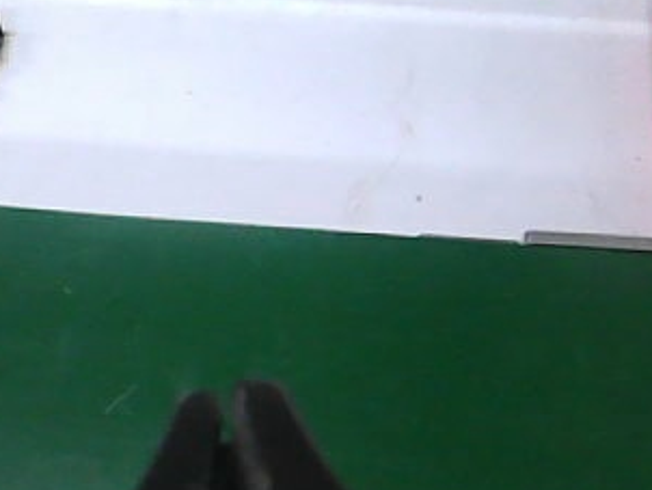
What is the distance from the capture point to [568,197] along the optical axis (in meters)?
0.429

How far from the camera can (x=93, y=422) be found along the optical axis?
0.310 metres

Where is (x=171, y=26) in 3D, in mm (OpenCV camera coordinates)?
(-69, -98, 468)

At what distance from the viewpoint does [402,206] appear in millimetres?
426

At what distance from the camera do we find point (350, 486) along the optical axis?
0.304m

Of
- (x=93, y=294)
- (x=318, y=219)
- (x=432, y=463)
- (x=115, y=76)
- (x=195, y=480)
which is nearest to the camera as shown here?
(x=195, y=480)

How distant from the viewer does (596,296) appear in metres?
0.333

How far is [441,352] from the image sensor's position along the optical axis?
1.061 feet

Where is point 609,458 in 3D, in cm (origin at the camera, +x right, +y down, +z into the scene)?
(7.8, 5.9, 31.0)

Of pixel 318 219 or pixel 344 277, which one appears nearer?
pixel 344 277

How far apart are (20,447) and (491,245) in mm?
156

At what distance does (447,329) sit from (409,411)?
2.9cm

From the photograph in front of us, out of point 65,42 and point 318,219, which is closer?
point 318,219

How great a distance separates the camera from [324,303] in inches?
12.97

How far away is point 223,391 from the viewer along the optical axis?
1.036 feet

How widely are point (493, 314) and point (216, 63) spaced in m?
0.191

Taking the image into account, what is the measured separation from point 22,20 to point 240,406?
40.1cm
